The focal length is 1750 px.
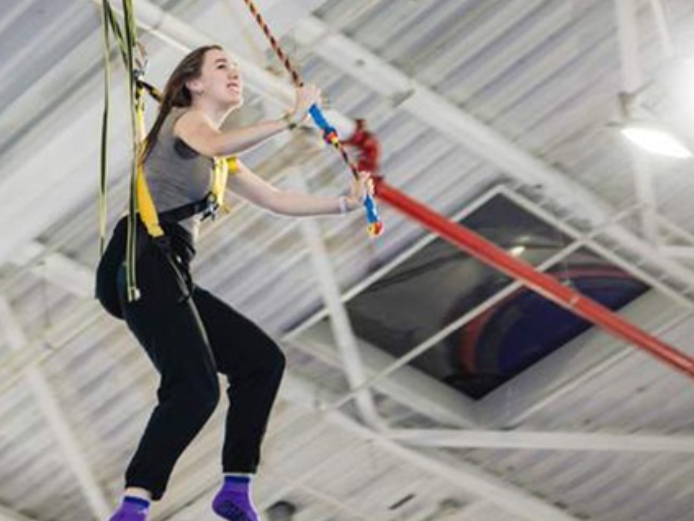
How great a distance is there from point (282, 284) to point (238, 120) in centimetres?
142

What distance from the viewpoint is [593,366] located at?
11.4 meters

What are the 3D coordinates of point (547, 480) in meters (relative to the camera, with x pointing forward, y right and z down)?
(12.37, 1.39, 1.53)

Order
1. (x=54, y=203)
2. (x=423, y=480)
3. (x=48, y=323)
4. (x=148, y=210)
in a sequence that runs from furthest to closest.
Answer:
1. (x=423, y=480)
2. (x=48, y=323)
3. (x=54, y=203)
4. (x=148, y=210)

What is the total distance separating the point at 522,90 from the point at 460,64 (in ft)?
1.49

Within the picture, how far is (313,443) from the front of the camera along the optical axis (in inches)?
451

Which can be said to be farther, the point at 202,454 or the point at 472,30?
the point at 202,454

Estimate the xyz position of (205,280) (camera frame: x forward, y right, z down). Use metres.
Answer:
(10.46, -0.85, 0.12)

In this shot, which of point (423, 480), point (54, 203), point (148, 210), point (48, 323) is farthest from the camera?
point (423, 480)

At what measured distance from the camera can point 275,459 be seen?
37.8 ft

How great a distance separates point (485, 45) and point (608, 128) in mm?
913

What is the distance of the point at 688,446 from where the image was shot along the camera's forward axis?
460 inches

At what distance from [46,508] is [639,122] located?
199 inches

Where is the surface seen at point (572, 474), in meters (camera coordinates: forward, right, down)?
(12.36, 1.56, 1.48)

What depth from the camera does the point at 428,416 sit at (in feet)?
37.8

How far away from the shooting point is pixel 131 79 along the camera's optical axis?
597 centimetres

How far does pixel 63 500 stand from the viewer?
37.7 feet

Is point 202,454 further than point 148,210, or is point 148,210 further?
point 202,454

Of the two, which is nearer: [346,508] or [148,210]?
[148,210]

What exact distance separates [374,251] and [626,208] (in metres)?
1.50

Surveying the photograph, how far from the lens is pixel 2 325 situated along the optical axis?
9.78 m

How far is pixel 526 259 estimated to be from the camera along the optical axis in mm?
10903

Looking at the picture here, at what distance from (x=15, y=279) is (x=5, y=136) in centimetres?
98
